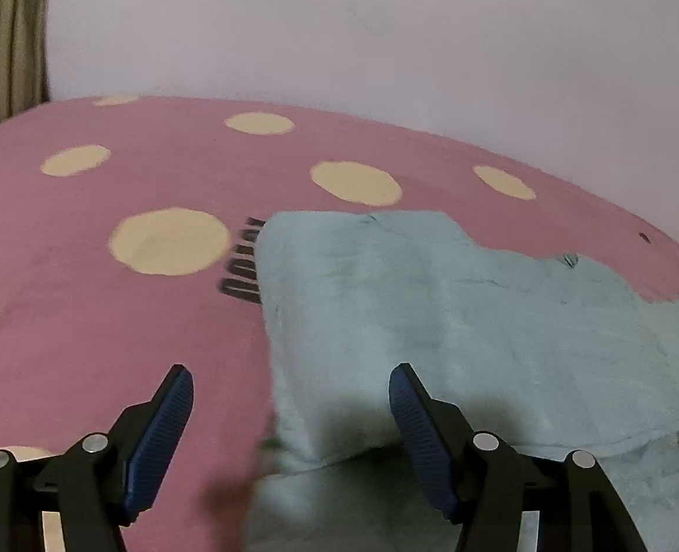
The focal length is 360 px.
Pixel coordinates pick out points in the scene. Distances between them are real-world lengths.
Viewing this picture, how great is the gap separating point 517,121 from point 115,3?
34.92 inches

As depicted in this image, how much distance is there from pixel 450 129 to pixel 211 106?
1.469 ft

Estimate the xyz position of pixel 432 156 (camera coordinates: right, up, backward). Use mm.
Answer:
(149, 185, -536)

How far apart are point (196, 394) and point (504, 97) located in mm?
696

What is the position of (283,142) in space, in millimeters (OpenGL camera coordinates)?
(-73, 185, -476)

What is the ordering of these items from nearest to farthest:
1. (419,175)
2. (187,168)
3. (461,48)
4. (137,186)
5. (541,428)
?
(541,428), (137,186), (187,168), (419,175), (461,48)

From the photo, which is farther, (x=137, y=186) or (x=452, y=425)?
(x=137, y=186)

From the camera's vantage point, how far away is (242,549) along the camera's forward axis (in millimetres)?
126

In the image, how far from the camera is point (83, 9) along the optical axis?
0.515 m

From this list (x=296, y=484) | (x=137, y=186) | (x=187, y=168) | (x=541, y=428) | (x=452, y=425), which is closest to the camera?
(x=452, y=425)

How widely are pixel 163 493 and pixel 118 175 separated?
14.13 inches

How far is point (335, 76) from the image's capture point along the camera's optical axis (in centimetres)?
61.2

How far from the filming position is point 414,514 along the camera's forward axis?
0.444ft

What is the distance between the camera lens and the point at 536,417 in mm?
185

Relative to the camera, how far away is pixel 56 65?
1.970 ft

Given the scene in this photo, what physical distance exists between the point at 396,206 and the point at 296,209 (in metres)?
0.113

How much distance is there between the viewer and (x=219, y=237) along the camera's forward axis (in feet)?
0.978

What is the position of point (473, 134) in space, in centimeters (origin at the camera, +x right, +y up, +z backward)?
(26.7, 27.3, -64.0)

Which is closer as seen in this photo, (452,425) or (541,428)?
(452,425)

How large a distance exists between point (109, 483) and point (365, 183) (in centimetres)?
40.2

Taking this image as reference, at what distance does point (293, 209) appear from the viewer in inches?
13.76

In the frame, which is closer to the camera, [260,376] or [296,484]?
[296,484]

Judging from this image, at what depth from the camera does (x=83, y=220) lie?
282 millimetres
